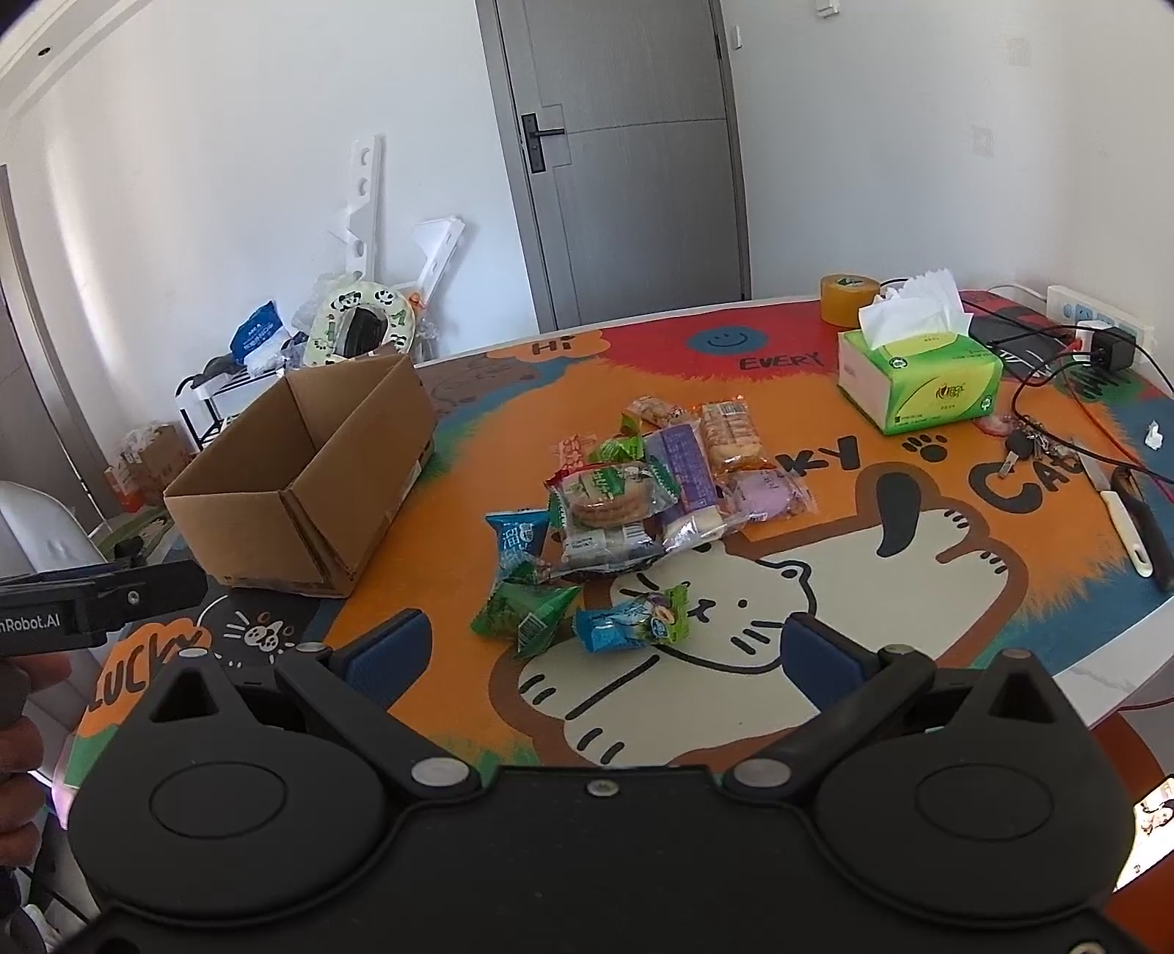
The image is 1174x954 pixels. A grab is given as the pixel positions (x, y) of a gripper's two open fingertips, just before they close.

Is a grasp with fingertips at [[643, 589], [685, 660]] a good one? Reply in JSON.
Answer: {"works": true}

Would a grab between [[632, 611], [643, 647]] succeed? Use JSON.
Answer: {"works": false, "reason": "finger_hits_object"}

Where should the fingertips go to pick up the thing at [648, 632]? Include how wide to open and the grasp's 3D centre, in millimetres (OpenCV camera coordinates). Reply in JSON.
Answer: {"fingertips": [[624, 594], [652, 666]], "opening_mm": 56, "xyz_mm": [19, 80, 300]}

